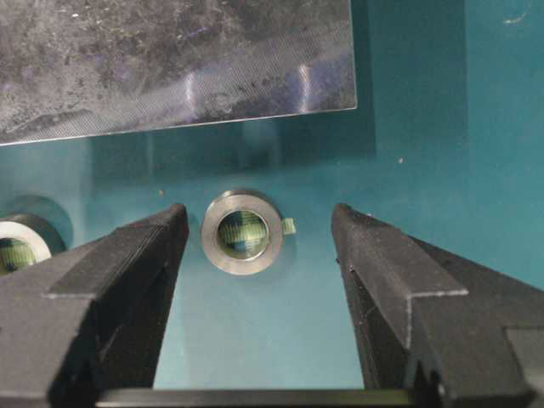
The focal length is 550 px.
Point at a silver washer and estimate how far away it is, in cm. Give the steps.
Location: (236, 200)
Edge pixels: (242, 190), (242, 274)
Span in pixels = 274 − 190 = 84 px
Real span ≈ 2.6 cm
Distance = focal length × real span / span in pixels = 550 × 2.6 / 84 = 17.0 cm
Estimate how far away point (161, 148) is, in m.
0.165
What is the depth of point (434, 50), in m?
0.163
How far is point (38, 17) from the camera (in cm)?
13.3
